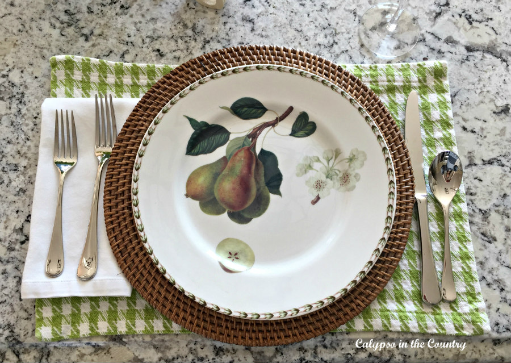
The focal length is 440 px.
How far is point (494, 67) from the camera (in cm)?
58.1
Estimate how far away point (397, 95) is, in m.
0.54
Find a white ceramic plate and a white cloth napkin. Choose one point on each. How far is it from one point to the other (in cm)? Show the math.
White ceramic plate: pixel (297, 180), depth ≈ 50.5 cm
White cloth napkin: pixel (70, 209), depth ≈ 49.0 cm
Difference across the image ≈ 25.3 cm
Depth difference = 50.5 - 49.0 = 1.5 cm
Distance = √(difference across the image² + depth difference²) = √(25.3² + 1.5²) = 25.3 cm
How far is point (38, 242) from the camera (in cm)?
47.8
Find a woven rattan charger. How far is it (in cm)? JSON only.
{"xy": [185, 304], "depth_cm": 46.3}
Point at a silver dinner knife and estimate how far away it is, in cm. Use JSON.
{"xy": [420, 198], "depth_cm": 50.4}
